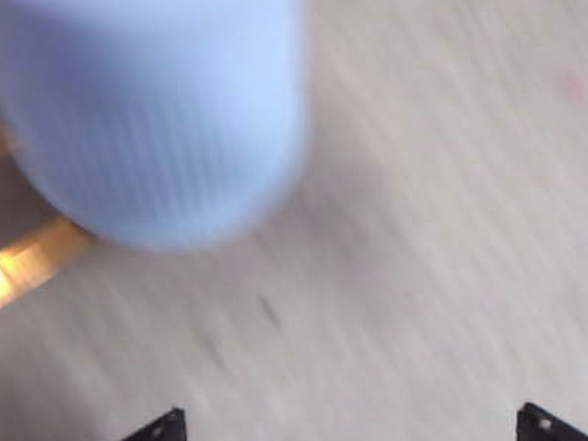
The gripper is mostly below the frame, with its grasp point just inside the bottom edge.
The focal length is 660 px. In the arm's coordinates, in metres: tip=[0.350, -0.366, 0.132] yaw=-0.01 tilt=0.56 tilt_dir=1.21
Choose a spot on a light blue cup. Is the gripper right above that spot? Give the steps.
Light blue cup: at (141, 65)
Going straight down, the gripper lands at: (287, 418)
Gap right in the picture ≈ -0.041 m
Gap up in the picture ≈ 0.065 m
Picture right, in the arm's axes = (cos(yaw), sin(yaw)) = (cos(-0.01), sin(-0.01)) = (1.000, -0.010)
Picture up, in the arm's axes = (-sin(yaw), cos(yaw)) = (0.010, 1.000)
Move = gap right * picture right + gap up * picture up = -0.041 * (1.000, -0.010) + 0.065 * (0.010, 1.000) = (-0.040, 0.065) m
New position = tip + move = (0.350, -0.366) + (-0.040, 0.065) = (0.310, -0.301) m
Distance to move = sqrt((-0.040)^2 + 0.065^2) = 0.076 m
Lined up (within 0.02 m)? 0.076 >= 0.02, so no
